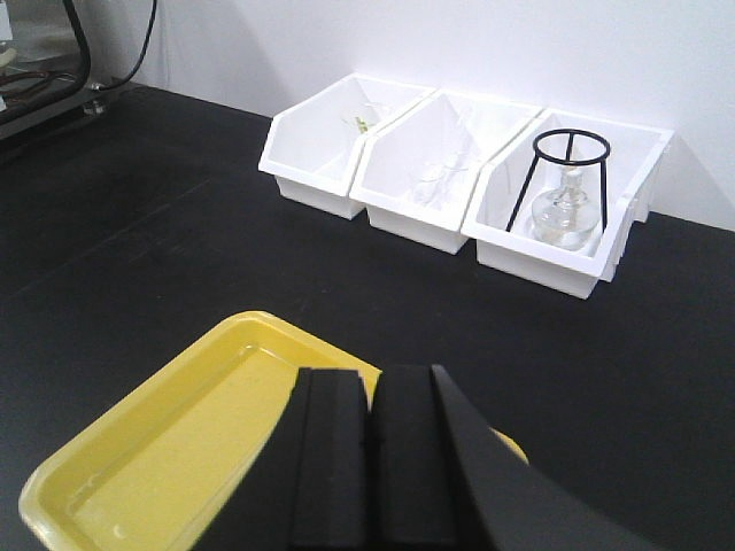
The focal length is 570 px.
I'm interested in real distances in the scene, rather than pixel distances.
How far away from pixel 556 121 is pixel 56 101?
0.900 meters

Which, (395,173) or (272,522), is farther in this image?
(395,173)

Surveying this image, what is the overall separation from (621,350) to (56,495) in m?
0.517

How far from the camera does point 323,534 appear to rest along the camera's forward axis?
2.76 inches

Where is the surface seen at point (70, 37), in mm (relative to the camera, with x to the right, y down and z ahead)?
(-545, -406, 1054)

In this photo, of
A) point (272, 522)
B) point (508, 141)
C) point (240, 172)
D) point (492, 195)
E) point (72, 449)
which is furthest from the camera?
point (240, 172)

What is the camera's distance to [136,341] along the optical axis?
24.37 inches

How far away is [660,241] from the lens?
695 mm

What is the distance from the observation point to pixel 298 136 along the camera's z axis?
0.818 metres

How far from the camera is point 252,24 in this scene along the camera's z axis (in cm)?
97.7

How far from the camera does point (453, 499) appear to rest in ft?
0.263

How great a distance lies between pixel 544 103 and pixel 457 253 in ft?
0.788

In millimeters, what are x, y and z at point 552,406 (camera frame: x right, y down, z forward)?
(167, 135, 514)

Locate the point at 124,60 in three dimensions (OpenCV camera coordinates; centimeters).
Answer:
(-52.3, -42.7, 123.6)

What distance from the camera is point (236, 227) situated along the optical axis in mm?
782

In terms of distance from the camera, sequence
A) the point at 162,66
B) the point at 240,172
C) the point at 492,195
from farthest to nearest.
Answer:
the point at 162,66 > the point at 240,172 > the point at 492,195

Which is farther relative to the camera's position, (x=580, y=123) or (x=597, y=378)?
(x=580, y=123)

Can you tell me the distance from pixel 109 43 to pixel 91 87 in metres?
0.172

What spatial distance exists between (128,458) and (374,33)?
0.654 meters

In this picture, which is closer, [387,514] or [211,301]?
[387,514]

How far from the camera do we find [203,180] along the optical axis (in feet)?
2.932

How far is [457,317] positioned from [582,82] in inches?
13.57

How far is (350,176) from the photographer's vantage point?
720mm
